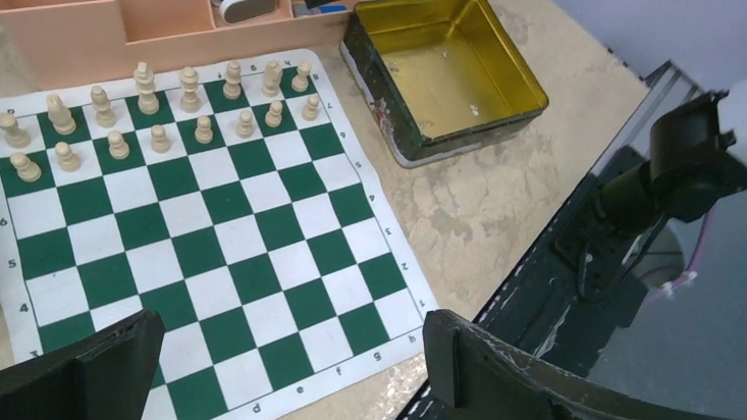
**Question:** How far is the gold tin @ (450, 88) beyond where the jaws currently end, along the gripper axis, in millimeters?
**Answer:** 388 mm

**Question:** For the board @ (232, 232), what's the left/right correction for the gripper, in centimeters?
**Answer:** left by 7 cm

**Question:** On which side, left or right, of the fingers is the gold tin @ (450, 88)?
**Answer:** right

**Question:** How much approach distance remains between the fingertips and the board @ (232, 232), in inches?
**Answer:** 7 in

